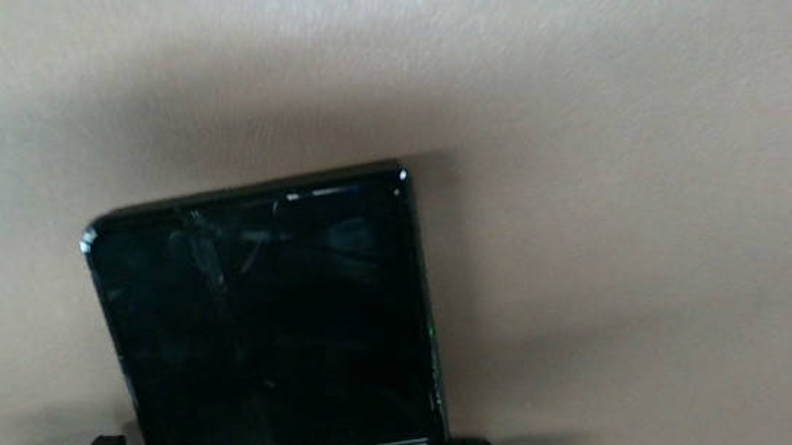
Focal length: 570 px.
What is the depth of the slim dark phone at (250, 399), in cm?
12.9
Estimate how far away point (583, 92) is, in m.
0.11
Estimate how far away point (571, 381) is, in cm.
13.4
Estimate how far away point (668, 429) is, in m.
0.14
